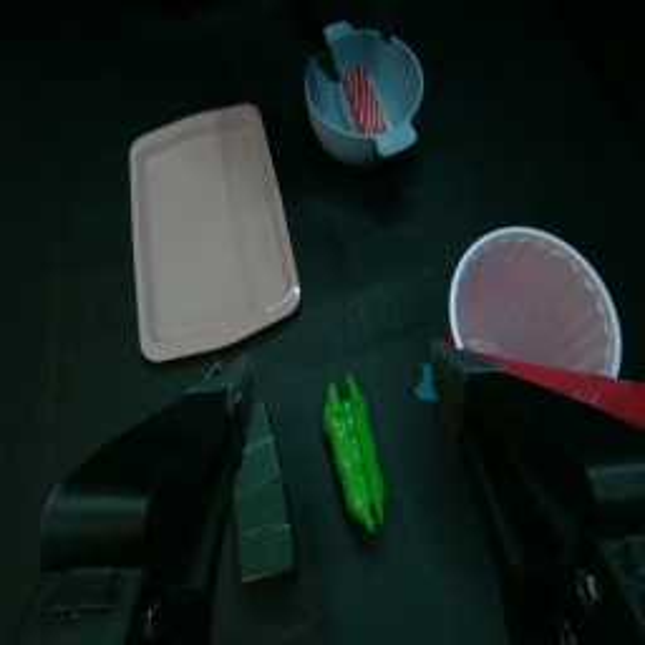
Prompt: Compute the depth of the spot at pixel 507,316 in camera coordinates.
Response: About 30.3 cm

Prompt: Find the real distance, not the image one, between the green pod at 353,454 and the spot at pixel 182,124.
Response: About 34.7 cm

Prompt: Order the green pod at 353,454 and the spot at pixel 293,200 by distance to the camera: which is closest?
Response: The green pod at 353,454

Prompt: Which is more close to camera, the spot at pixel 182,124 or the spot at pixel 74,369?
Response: The spot at pixel 74,369

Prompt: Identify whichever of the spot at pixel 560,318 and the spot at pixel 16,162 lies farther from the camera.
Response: The spot at pixel 16,162

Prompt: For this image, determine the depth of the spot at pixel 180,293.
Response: About 38.1 cm

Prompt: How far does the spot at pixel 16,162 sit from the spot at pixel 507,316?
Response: About 53.8 cm

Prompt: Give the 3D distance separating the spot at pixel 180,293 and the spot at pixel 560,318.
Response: About 32.3 cm

